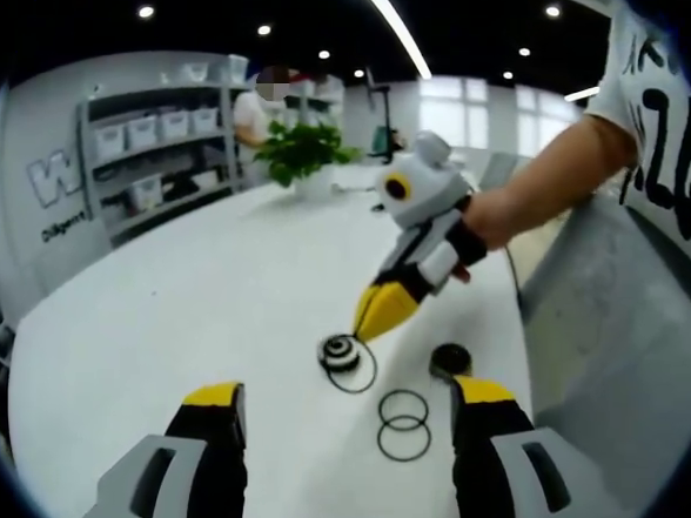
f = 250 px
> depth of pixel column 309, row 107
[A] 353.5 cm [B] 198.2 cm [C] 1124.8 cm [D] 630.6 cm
A
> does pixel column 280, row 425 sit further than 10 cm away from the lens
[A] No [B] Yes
B
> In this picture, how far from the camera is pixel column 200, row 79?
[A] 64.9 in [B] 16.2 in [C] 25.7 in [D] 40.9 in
A
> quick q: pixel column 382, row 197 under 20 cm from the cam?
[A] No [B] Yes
A
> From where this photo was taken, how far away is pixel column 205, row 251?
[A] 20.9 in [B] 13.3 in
A
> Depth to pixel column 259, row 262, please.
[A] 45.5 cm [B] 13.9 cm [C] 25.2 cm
A
